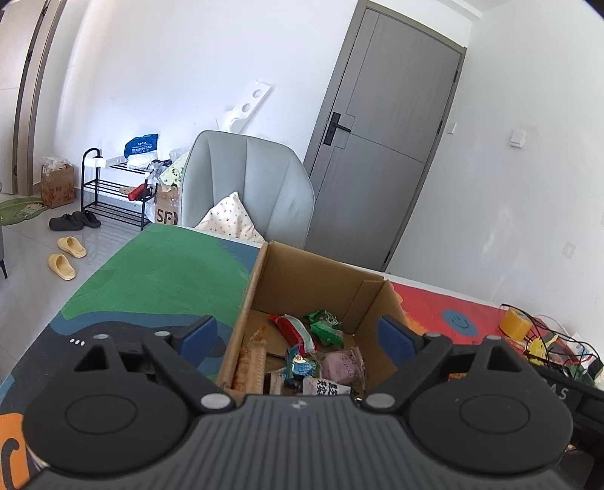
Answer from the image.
What's the range from the camera to the spot at (513,166)? A rough figure will do.
98 cm

What's the range from the camera to the spot at (356,371)? A rough figure will do.
27 cm

What's the range from the camera to the spot at (390,155)? A rough figure will do.
178 cm

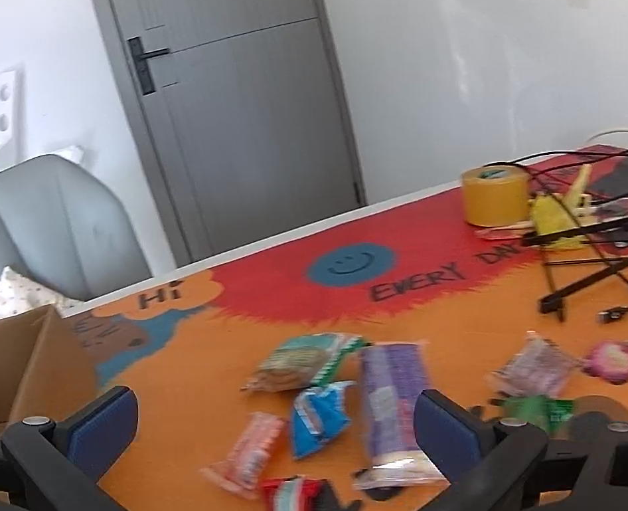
What's the range from the camera to the spot at (316,26)? A rough figure will do.
185 cm

What's the range from the camera to the spot at (72,227)? A rough figure will do.
94 cm

What's the range from the camera to the spot at (465,127)? A rough figure will do.
121 cm

